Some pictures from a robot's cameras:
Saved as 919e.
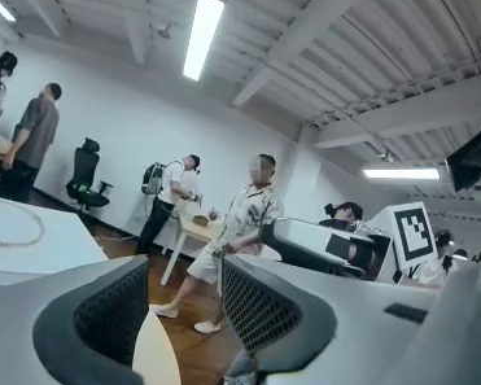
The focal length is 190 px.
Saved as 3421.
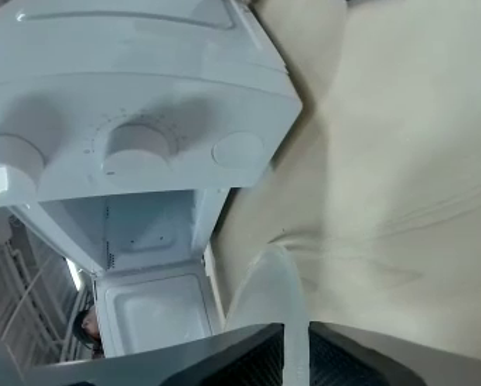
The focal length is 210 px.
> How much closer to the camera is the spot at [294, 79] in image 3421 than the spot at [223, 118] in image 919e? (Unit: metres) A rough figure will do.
2.9 m.
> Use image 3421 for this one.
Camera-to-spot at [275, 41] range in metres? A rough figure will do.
0.2 m.
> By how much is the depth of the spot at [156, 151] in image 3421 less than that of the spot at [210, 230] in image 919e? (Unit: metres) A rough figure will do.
2.4 m.
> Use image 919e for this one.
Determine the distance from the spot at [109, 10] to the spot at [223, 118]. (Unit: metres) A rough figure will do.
2.4 m.
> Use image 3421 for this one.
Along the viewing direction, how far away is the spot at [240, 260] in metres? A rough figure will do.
0.3 m.
